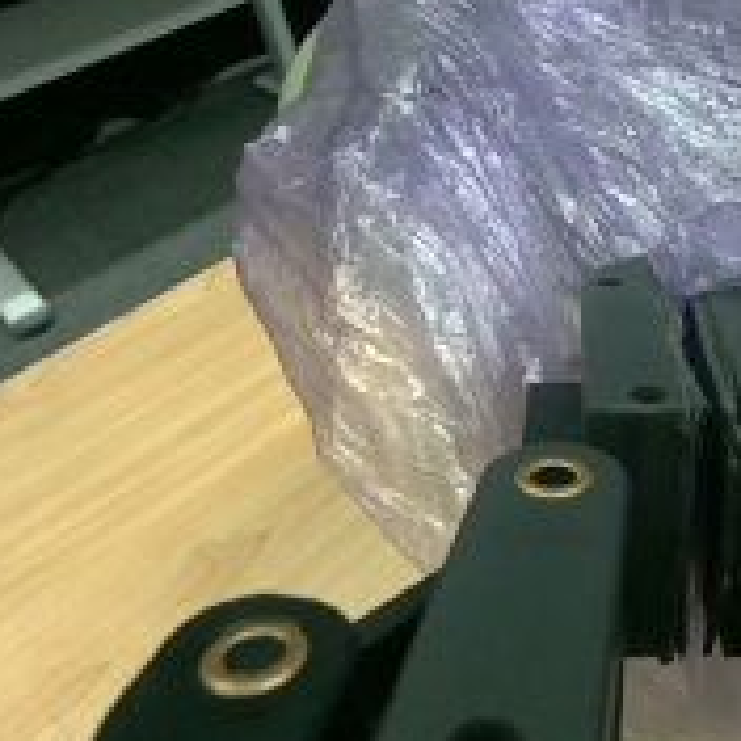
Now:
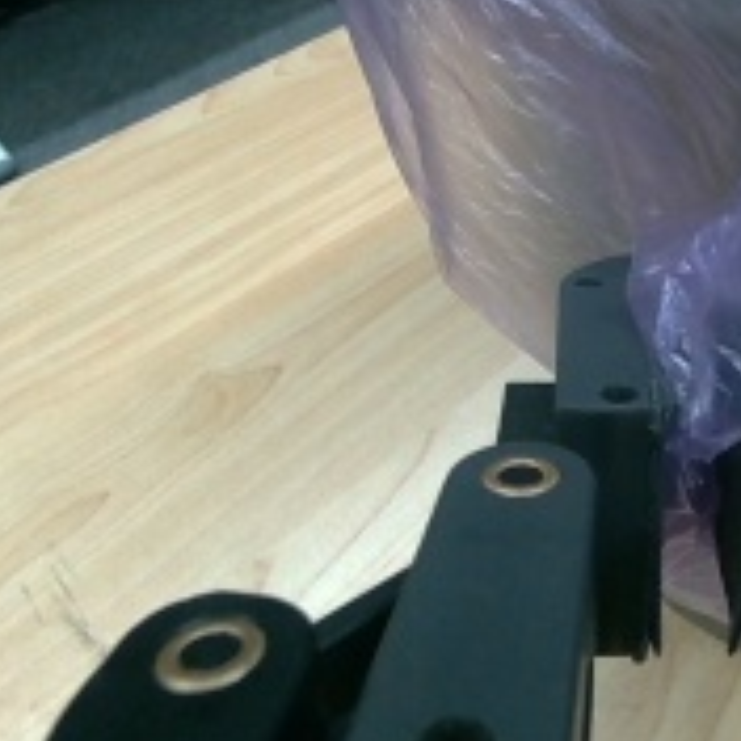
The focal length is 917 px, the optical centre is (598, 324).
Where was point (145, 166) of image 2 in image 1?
[152, 344]
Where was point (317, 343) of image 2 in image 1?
[302, 509]
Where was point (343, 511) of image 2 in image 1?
hidden
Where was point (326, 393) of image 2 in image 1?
[308, 558]
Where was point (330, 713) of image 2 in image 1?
on the gripper
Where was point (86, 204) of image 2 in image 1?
[98, 383]
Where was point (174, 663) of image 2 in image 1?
on the gripper
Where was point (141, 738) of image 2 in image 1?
on the gripper
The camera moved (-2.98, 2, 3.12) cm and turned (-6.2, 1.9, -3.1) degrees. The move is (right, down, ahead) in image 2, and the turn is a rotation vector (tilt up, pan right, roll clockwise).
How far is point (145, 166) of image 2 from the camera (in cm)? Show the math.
Match in image 1: (152, 344)
Lens distortion: small
Without the rotation = (152, 344) rotated by (6.2, -1.9, 3.1) degrees = (114, 219)
Parallax in y = 219 - 166 = 53 px
Pixels from centre = 219 - 324 = -105 px
Depth = (focal length * move down - pixels from centre * move ahead) / parallax = (917 * 2 - (-105) * 3.12) / 53 = (1834 - (-327.6)) / 53 = 2161.6 / 53 = 40.8 cm
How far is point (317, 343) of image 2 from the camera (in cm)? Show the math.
Match in image 1: (302, 509)
Lens distortion: small
Without the rotation = (302, 509) rotated by (6.2, -1.9, 3.1) degrees = (266, 392)
Parallax in x = 266 - 317 = -51 px
Pixels from centre = 266 - 598 = -332 px
Depth = (focal length * move right - pixels from centre * move ahead) / parallax = (917 * (-2.98) - (-332) * 3.12) / (-51) = (-2732.66 - (-1035.84)) / (-51) = -1696.82 / (-51) = 33.3 cm
